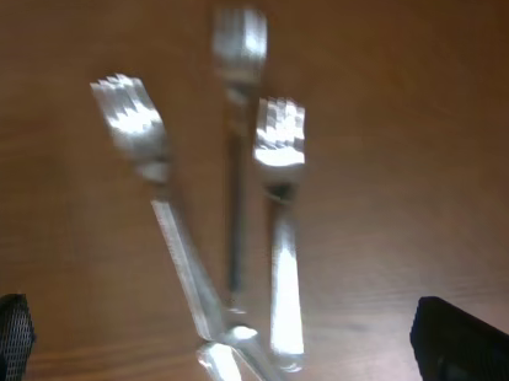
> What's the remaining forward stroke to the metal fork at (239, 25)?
Approx. 21.4 centimeters.
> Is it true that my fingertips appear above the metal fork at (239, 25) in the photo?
No.
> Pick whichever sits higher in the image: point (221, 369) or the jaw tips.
The jaw tips.
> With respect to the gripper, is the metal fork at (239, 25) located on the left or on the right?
Right.
